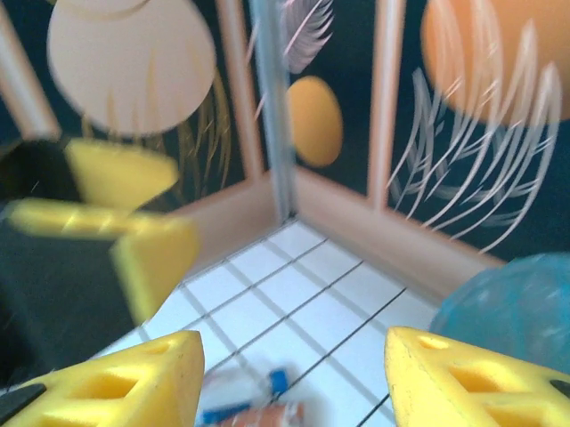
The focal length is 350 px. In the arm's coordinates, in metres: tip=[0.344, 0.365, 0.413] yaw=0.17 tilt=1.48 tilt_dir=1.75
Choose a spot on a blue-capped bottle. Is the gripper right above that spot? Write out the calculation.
Blue-capped bottle: at (250, 395)
Spot straight below the gripper: below the image
Error right in the image ≈ -0.078 m
Error up in the image ≈ 0.214 m
Image right, in the arm's axes = (cos(yaw), sin(yaw)) = (cos(0.17), sin(0.17)) = (0.986, 0.169)
Image up, in the arm's axes = (-sin(yaw), cos(yaw)) = (-0.169, 0.986)
Move = error right × image right + error up × image up = -0.078 × (0.986, 0.169) + 0.214 × (-0.169, 0.986) = (-0.113, 0.198) m
Goal = tip + move = (0.344, 0.365) + (-0.113, 0.198) = (0.231, 0.563) m
Length of the move = √((-0.113)² + 0.198²) = 0.228 m
Lined up (within 0.02 m)? 0.228 ≥ 0.02, so no
